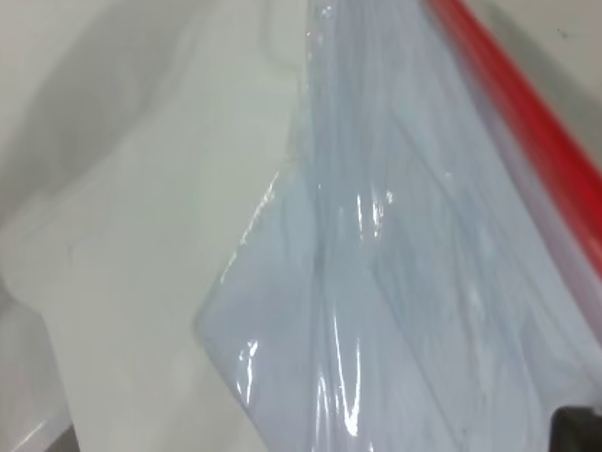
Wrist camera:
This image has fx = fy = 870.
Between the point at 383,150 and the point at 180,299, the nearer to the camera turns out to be the point at 383,150.
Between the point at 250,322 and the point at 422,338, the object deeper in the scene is the point at 250,322.
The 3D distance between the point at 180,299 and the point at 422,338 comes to 0.154 m.
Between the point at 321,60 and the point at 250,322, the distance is 0.127 m.
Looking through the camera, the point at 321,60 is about 0.411 m away.
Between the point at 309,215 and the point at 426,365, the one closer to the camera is the point at 426,365.
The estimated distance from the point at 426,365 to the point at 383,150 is 0.092 m.
